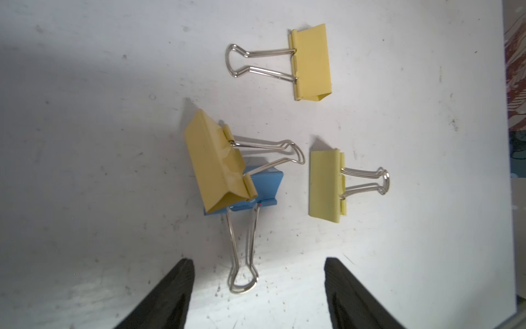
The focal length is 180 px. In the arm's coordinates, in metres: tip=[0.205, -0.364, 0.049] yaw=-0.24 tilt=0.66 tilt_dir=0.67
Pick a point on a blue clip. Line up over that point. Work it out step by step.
Blue clip: pixel (267, 179)
Where the gripper would land: (236, 240)
Gap right in the image: about 0.016 m
Gap up in the image: about 0.040 m
Image right, in the arm's axes = (cos(yaw), sin(yaw)) = (cos(-0.24), sin(-0.24)) = (0.971, -0.238)
Image up, in the arm's axes = (-sin(yaw), cos(yaw)) = (0.238, 0.971)
Move = gap right * image right + gap up * image up = 0.016 * (0.971, -0.238) + 0.040 * (0.238, 0.971) = (0.025, 0.035) m
Target = tip + move = (0.205, -0.364) + (0.025, 0.035) = (0.230, -0.329) m
Length of the move = sqrt(0.025^2 + 0.035^2) = 0.043 m
Already lined up (within 0.02 m)? 0.043 >= 0.02, so no
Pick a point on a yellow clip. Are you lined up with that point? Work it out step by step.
Yellow clip: pixel (309, 77)
Where the gripper would land: (236, 240)
Gap right in the image: about 0.055 m
Gap up in the image: about 0.114 m
Image right, in the arm's axes = (cos(yaw), sin(yaw)) = (cos(-0.24), sin(-0.24)) = (0.971, -0.238)
Image up, in the arm's axes = (-sin(yaw), cos(yaw)) = (0.238, 0.971)
Move = gap right * image right + gap up * image up = 0.055 * (0.971, -0.238) + 0.114 * (0.238, 0.971) = (0.081, 0.098) m
Target = tip + move = (0.205, -0.364) + (0.081, 0.098) = (0.286, -0.266) m
Length of the move = sqrt(0.081^2 + 0.098^2) = 0.127 m
Lined up (within 0.02 m)? 0.127 >= 0.02, so no
